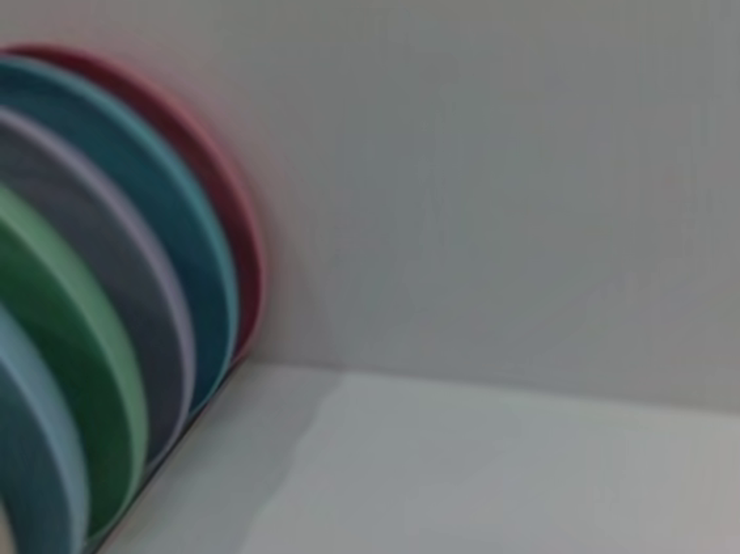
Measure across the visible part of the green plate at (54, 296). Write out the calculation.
Actual span ≈ 11.9 cm
Edges: (19, 196), (131, 497)
Span in the image = √((131 − 19)² + (497 − 196)²) = 321 px
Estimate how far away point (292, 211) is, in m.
0.38
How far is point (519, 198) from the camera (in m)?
0.34
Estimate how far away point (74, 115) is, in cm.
31.9
